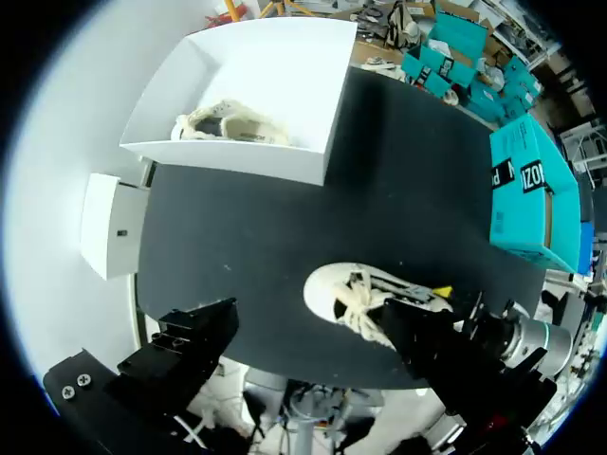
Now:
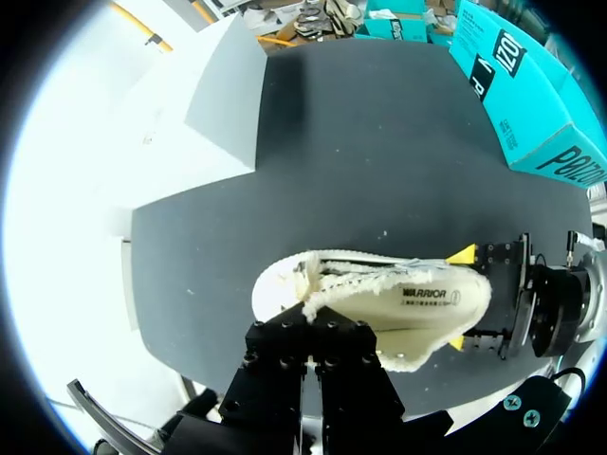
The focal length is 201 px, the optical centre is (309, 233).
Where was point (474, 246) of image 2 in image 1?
[451, 288]
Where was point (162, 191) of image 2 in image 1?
[215, 165]
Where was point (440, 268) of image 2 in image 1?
[429, 295]
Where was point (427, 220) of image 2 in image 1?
[426, 262]
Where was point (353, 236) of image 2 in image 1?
[380, 260]
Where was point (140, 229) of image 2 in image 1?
[165, 189]
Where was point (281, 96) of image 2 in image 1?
[355, 122]
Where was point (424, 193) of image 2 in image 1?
[430, 245]
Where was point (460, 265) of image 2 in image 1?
[439, 296]
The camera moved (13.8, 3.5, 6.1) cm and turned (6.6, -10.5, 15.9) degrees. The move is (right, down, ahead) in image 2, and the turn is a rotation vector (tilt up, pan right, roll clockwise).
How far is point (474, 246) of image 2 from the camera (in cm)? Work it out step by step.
In image 1: (451, 288)
Lens distortion: too large to triangulate
Depth by eye ≈ 14.9 cm
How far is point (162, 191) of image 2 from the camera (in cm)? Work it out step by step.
In image 1: (215, 165)
Lens distortion: too large to triangulate
Depth by eye ≈ 28.5 cm
